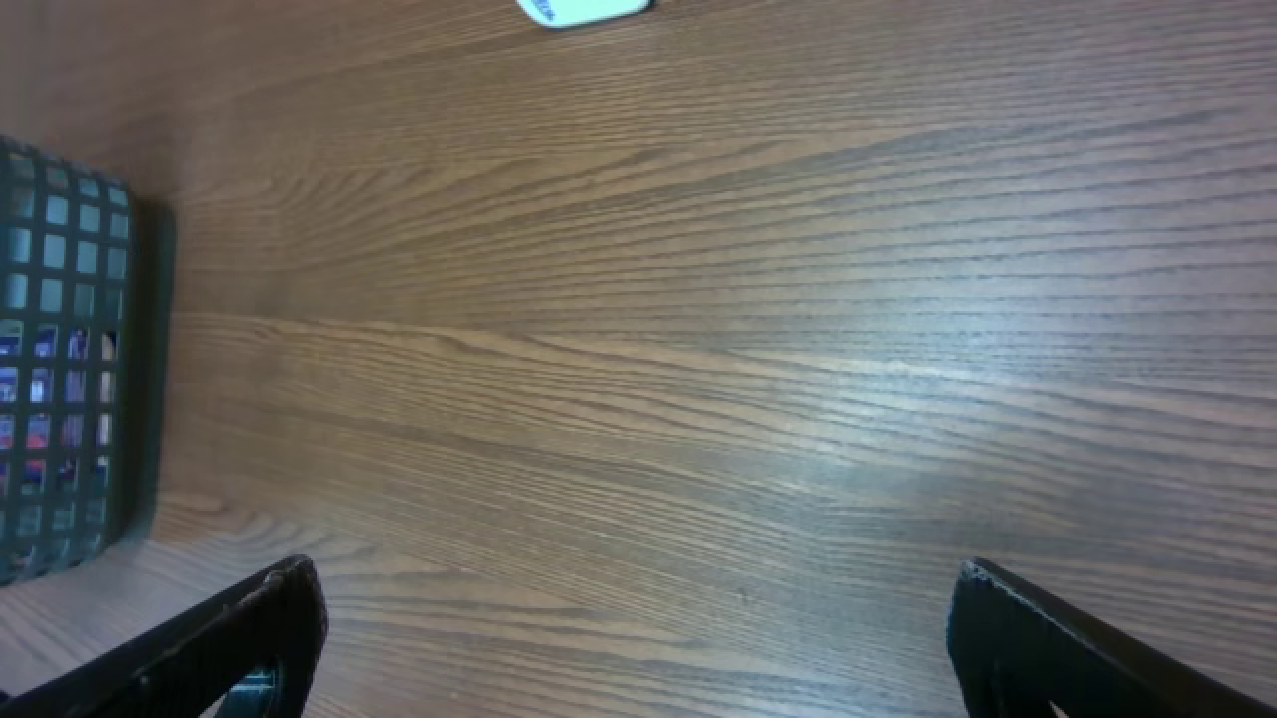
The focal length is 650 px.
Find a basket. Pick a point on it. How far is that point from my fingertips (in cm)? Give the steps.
Where the fingertips would meet: at (630, 593), depth: about 9.5 cm
Basket: at (86, 278), depth: about 54.4 cm
Ahead = object depth - fingertip depth = 54.4 - 9.5 = 44.9 cm
Right of the fingertips: about -46.3 cm
Down from the fingertips: about -10.1 cm
Total distance = sqrt(ahead^2 + right^2 + down^2) = sqrt(44.9^2 + (-46.3)^2 + (-10.1)^2) = 65.3 cm
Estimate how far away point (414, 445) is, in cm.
46.4
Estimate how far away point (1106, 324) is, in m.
0.288
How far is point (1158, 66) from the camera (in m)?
0.287
